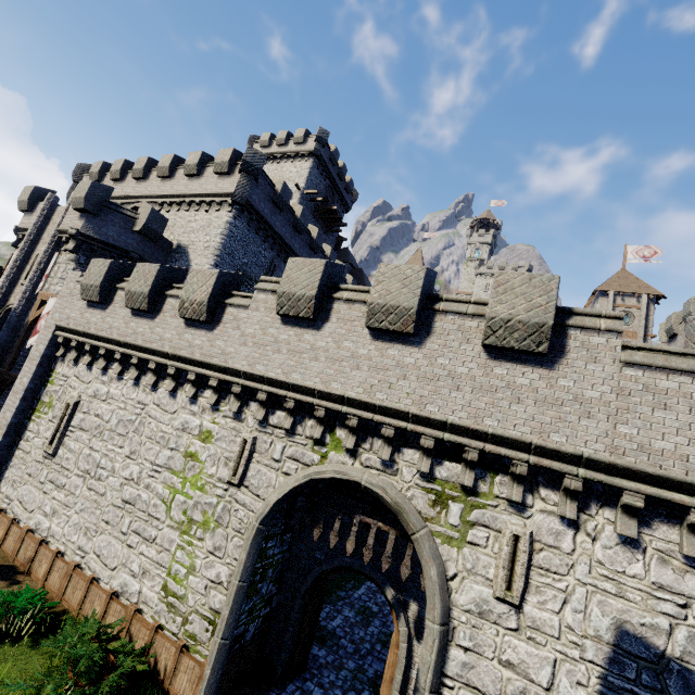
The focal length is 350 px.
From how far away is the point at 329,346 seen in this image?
32.5 feet

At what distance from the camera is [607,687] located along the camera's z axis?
20.6 ft

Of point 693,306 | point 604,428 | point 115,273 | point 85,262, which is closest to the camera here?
point 604,428

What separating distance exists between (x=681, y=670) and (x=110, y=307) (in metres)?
19.0

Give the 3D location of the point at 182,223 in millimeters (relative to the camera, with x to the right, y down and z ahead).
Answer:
(-11821, -8934, 24969)

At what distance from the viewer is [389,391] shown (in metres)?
8.88

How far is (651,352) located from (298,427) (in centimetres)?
853

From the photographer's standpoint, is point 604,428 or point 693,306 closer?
point 604,428

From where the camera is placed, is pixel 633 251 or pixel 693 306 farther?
pixel 633 251

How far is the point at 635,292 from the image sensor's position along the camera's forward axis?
43125 mm

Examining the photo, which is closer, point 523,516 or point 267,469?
point 523,516

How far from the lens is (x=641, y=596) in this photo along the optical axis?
649 cm

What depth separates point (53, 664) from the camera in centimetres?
885

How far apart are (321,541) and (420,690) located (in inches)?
193

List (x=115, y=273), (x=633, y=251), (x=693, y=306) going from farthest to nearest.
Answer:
(x=633, y=251) > (x=693, y=306) > (x=115, y=273)

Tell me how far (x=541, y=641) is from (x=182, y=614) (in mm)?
8922

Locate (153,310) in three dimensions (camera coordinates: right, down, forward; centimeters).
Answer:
(-732, -141, 1312)

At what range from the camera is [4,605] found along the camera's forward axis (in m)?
9.88

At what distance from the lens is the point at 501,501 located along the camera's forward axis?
25.3 ft

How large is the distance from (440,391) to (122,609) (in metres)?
11.1

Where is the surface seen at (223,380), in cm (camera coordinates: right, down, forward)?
(-398, 106, 1113)

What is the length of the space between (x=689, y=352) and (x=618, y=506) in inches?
133

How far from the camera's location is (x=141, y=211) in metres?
22.5
